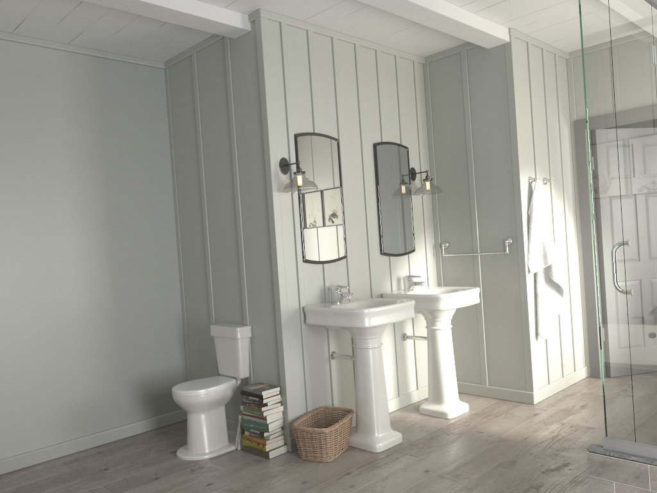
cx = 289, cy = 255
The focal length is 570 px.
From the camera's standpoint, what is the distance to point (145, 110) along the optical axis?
429 centimetres

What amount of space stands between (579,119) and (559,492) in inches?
130

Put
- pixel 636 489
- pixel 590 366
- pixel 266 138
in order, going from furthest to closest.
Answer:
pixel 590 366 > pixel 266 138 > pixel 636 489

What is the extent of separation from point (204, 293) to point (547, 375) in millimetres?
2709

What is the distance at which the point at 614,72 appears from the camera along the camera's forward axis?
6.63 ft

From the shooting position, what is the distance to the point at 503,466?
313cm

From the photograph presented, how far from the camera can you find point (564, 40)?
451 centimetres

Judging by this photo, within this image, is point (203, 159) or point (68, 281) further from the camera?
point (203, 159)

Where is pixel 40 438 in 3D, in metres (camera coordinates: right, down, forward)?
(-1.62, 1.19, 3.69)

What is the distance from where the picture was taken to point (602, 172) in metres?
2.07

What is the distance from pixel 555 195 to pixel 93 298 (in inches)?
145

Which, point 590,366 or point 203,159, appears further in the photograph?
point 590,366

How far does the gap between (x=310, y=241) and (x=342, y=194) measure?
473mm

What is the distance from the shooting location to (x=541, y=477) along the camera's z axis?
2.95m

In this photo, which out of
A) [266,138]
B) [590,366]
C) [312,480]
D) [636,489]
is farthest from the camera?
[590,366]

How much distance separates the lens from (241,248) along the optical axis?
12.5 feet

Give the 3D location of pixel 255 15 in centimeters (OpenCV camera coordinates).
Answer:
(-21, -150, 356)

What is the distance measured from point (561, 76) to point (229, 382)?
147 inches

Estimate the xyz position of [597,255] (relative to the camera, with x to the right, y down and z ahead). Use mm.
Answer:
(1141, 2, 2099)

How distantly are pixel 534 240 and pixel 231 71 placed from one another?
2498mm

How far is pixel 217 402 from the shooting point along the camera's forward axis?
12.0ft

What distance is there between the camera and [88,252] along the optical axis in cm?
395

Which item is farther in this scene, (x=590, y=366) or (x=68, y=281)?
(x=590, y=366)
